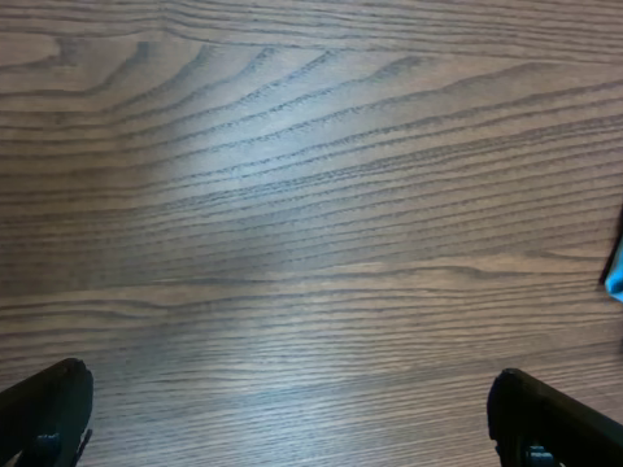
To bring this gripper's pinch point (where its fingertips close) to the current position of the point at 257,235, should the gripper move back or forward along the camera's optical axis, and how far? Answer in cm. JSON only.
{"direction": "forward", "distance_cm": 13.6}

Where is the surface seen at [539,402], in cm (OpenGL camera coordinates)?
(4.2, -3.2, -8.0)

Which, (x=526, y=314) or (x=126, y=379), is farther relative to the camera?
(x=526, y=314)

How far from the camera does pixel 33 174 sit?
0.195m

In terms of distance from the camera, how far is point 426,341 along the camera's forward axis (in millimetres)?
274

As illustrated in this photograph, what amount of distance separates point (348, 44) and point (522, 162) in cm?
13.4

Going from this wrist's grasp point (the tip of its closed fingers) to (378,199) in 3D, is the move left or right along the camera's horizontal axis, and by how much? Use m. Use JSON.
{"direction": "right", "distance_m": 0.044}

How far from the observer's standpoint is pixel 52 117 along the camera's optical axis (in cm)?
19.4

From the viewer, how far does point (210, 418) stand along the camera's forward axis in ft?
0.791

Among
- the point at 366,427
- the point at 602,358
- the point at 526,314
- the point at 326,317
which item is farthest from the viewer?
the point at 602,358

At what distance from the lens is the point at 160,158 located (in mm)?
211

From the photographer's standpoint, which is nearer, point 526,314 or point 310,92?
point 310,92

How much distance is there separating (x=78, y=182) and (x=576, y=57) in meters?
0.302

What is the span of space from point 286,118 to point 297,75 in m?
0.023

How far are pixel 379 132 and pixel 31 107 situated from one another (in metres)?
0.177

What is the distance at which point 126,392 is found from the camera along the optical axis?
0.737 ft

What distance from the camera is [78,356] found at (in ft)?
0.704

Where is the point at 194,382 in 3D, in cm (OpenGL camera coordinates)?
(-6.6, -8.4, -23.5)

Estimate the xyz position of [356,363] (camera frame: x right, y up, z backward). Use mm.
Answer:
(27, -81, -262)

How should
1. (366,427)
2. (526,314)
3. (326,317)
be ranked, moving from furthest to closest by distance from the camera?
(526,314) > (366,427) > (326,317)

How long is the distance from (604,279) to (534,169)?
105 mm

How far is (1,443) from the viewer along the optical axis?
0.065 meters

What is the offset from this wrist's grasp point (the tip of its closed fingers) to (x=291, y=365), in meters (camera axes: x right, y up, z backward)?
(-0.007, -0.044, -0.155)

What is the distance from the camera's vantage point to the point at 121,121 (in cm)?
20.3

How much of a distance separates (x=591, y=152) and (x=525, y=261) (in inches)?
3.33

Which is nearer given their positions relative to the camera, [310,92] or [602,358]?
[310,92]

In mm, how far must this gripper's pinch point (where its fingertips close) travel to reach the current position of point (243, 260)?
141
